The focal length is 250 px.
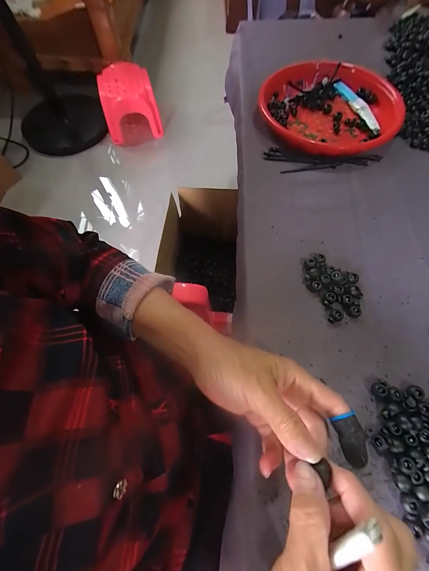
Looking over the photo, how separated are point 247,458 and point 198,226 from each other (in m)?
0.710

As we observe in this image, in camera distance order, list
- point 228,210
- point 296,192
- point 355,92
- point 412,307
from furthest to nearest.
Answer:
point 228,210 > point 355,92 > point 296,192 > point 412,307

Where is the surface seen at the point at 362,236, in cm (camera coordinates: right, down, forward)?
(22.2, -7.3, 37.0)

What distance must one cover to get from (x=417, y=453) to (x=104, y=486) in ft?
0.970

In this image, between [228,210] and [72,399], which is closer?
[72,399]

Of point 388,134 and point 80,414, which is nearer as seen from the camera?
point 80,414

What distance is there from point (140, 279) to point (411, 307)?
35.0 centimetres

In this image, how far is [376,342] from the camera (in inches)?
12.26

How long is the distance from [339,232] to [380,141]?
0.209 meters

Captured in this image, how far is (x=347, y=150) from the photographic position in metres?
0.445

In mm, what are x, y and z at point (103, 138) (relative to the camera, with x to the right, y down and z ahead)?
(-568, -753, 1259)

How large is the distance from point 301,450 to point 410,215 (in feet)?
1.275

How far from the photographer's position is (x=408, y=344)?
31.0 centimetres

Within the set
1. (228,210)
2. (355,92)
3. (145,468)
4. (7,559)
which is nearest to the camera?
(7,559)

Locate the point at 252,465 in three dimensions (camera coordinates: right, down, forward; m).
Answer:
(0.039, 0.188, 0.259)

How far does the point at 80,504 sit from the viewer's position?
0.559 feet

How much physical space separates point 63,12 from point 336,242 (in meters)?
1.574

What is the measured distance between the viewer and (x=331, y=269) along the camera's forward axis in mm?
340

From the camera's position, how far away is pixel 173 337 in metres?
0.242

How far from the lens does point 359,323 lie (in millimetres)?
321

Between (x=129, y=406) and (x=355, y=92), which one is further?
(x=355, y=92)

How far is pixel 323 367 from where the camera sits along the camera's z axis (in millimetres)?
298

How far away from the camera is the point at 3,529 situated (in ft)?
0.457
